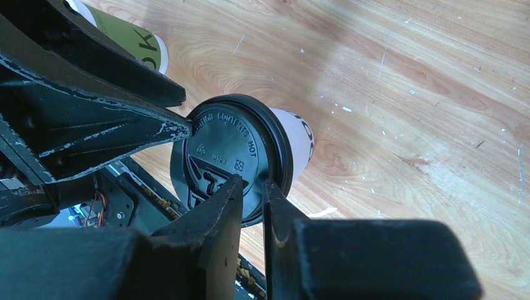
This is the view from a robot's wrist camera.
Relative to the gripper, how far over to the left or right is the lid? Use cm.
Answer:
For the lid: 0.9 cm left.
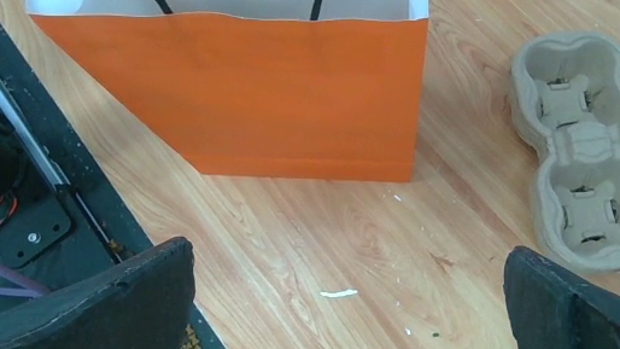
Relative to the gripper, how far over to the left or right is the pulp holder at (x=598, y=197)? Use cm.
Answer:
For the pulp holder: 21.2 cm right.
